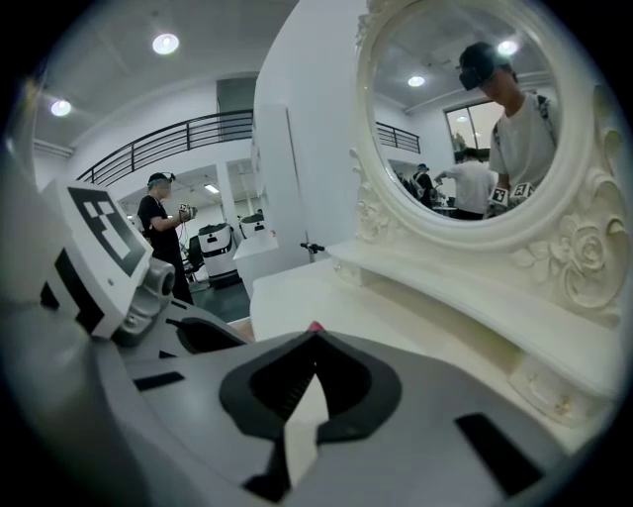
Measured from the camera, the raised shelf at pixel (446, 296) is 19.0cm away.
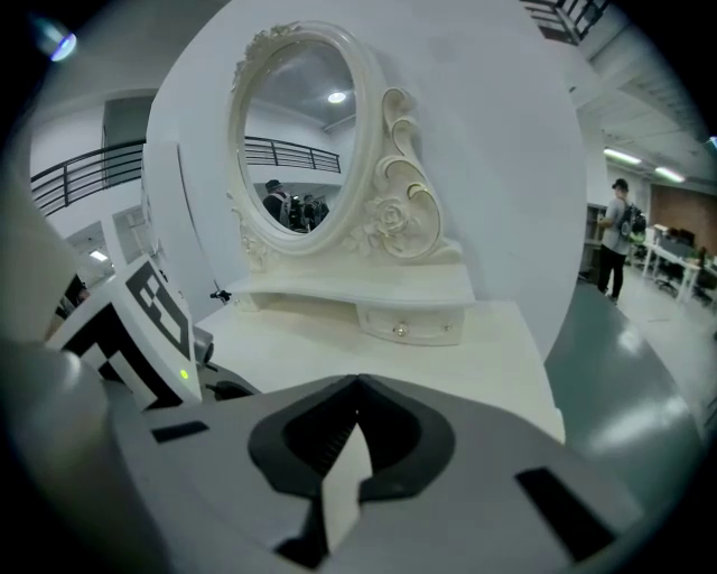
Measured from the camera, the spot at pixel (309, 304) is 47.8cm away.
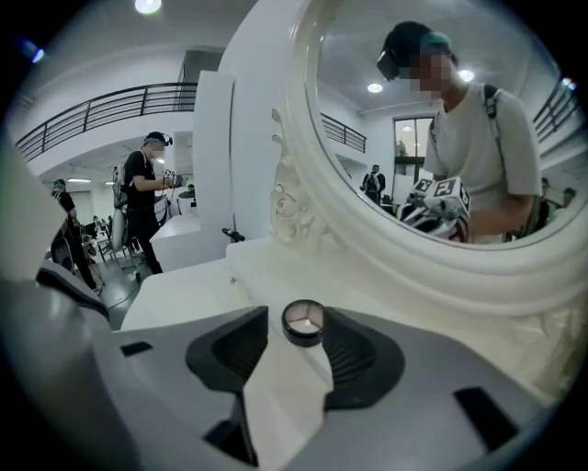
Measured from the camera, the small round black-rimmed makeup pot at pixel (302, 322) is 13.3cm away.
